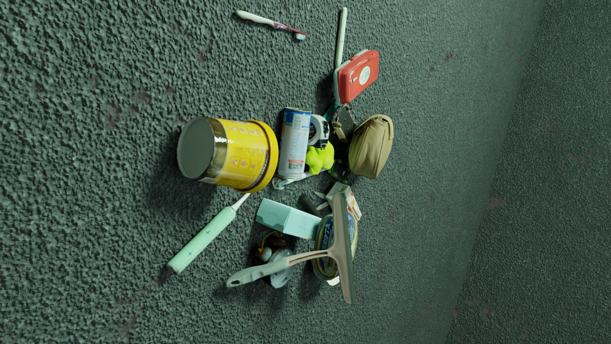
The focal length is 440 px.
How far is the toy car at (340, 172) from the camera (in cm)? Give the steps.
Edges: (328, 169), (350, 184)
Actual size ≈ 6.2 cm
Apparent size = √((350 − 328)² + (184 − 169)²) = 27 px
Depth = focal length × actual size / apparent size = 440 × 6.2 / 27 = 101.0 cm
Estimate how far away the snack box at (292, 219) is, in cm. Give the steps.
Edges: (257, 209), (316, 230)
Actual size ≈ 12.8 cm
Apparent size = √((316 − 257)² + (230 − 209)²) = 63 px
Depth = focal length × actual size / apparent size = 440 × 12.8 / 63 = 89.4 cm
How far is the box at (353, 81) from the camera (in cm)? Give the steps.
Edges: (334, 93), (378, 55)
Actual size ≈ 13.0 cm
Apparent size = √((378 − 334)² + (93 − 55)²) = 58 px
Depth = focal length × actual size / apparent size = 440 × 13.0 / 58 = 98.6 cm
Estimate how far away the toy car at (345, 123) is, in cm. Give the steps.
Edges: (336, 108), (349, 139)
Actual size ≈ 7.5 cm
Apparent size = √((349 − 336)² + (139 − 108)²) = 34 px
Depth = focal length × actual size / apparent size = 440 × 7.5 / 34 = 97.1 cm
